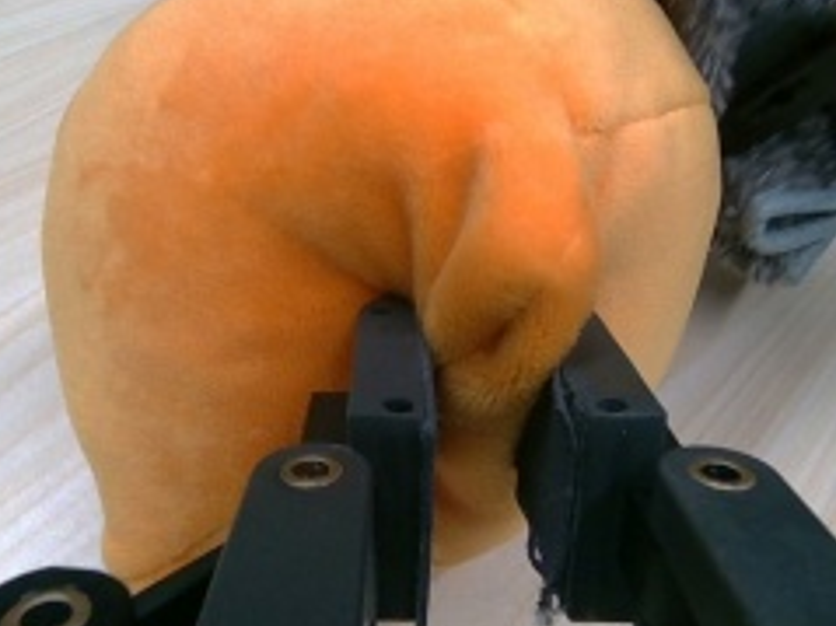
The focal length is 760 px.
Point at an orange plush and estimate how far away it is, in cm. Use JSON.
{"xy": [397, 117], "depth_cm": 9.2}
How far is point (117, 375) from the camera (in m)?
0.10
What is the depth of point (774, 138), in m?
0.17
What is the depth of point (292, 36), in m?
0.11
